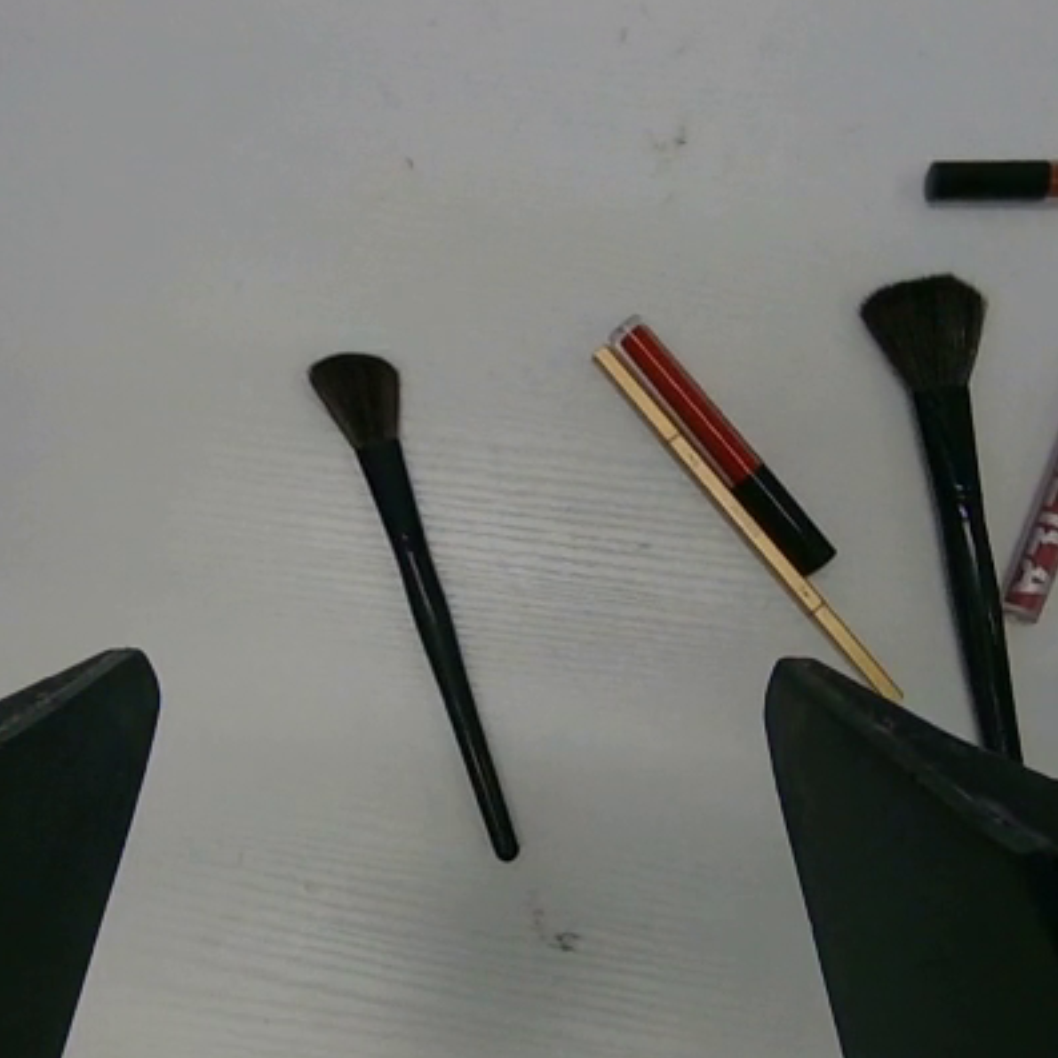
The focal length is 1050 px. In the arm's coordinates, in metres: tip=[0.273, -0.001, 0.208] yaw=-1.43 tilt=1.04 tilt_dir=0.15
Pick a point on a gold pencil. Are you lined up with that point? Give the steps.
Gold pencil: at (606, 358)
Going straight down, the gripper lands at: (487, 701)
Gap right in the picture ≈ 0.039 m
Gap up in the picture ≈ 0.114 m
Picture right, in the arm's axes = (cos(yaw), sin(yaw)) = (cos(-1.43), sin(-1.43)) = (0.140, -0.990)
Picture up, in the arm's axes = (-sin(yaw), cos(yaw)) = (0.990, 0.140)
Move = gap right * picture right + gap up * picture up = 0.039 * (0.140, -0.990) + 0.114 * (0.990, 0.140) = (0.118, -0.023) m
Target = tip + move = (0.273, -0.001) + (0.118, -0.023) = (0.391, -0.024) m
Length of the move = sqrt(0.118^2 + (-0.023)^2) = 0.120 m
Lined up (within 0.02 m)? 0.120 >= 0.02, so no
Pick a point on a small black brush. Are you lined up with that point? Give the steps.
Small black brush: at (358, 385)
Going straight down, the gripper lands at: (487, 701)
Gap right in the picture ≈ -0.043 m
Gap up in the picture ≈ 0.103 m
Picture right, in the arm's axes = (cos(yaw), sin(yaw)) = (cos(-1.43), sin(-1.43)) = (0.140, -0.990)
Picture up, in the arm's axes = (-sin(yaw), cos(yaw)) = (0.990, 0.140)
Move = gap right * picture right + gap up * picture up = -0.043 * (0.140, -0.990) + 0.103 * (0.990, 0.140) = (0.096, 0.057) m
Target = tip + move = (0.273, -0.001) + (0.096, 0.057) = (0.369, 0.056) m
Length of the move = sqrt(0.096^2 + 0.057^2) = 0.112 m
Lined up (within 0.02 m)? 0.112 >= 0.02, so no
